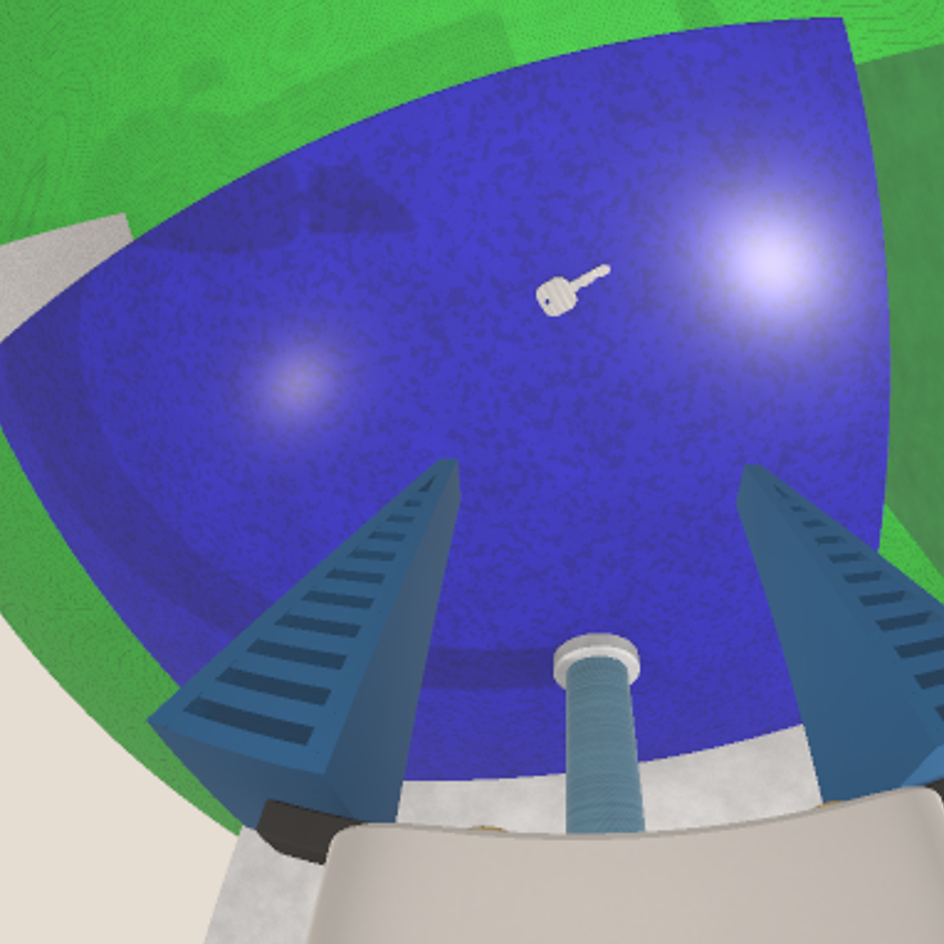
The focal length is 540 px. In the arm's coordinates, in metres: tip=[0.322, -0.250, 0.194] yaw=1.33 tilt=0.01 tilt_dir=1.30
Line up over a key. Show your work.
Key: pixel (564, 290)
Spot straight below the gripper: (574, 279)
Gap right in the picture ~ -0.007 m
Gap up in the picture ~ -0.007 m
Picture right, in the arm's axes = (cos(yaw), sin(yaw)) = (cos(1.33), sin(1.33)) = (0.238, 0.971)
Picture up, in the arm's axes = (-sin(yaw), cos(yaw)) = (-0.971, 0.238)
Move = gap right * picture right + gap up * picture up = -0.007 * (0.238, 0.971) + (-0.007) * (-0.971, 0.238) = (0.005, -0.008) m
New position = tip + move = (0.322, -0.250) + (0.005, -0.008) = (0.327, -0.258) m
Length of the move = sqrt(0.005**2 + (-0.008)**2) = 0.009 m
Lined up before moving (within 0.02 m)? 0.009 < 0.02, so yes
